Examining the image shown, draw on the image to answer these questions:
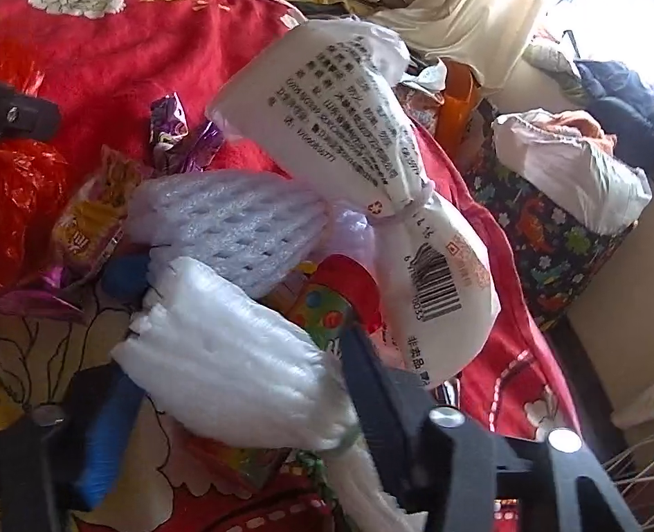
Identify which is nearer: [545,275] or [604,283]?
[545,275]

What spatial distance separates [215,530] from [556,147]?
108.4 cm

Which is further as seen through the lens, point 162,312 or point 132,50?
point 132,50

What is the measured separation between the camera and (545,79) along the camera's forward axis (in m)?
1.39

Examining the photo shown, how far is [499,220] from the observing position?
43.06 inches

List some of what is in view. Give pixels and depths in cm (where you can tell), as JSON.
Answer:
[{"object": "white foam net", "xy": [244, 369]}, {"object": "white printed bag", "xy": [362, 161], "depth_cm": 15.1}, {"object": "purple foam net", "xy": [230, 224]}]

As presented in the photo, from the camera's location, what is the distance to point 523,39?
1353 mm

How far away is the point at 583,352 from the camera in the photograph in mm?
1261

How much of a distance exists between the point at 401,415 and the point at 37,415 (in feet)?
0.24

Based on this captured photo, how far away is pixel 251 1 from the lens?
508mm

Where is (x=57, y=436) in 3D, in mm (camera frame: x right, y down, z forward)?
(-49, 34, 64)

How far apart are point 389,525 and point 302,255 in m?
0.10

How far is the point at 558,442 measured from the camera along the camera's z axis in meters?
0.07

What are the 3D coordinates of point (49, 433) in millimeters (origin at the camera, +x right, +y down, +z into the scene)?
(-50, 33, 63)

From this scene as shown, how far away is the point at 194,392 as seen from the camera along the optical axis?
10.2 centimetres

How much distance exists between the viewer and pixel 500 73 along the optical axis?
1.46m

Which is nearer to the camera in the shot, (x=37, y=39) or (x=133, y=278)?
(x=133, y=278)

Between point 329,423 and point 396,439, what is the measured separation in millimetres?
33
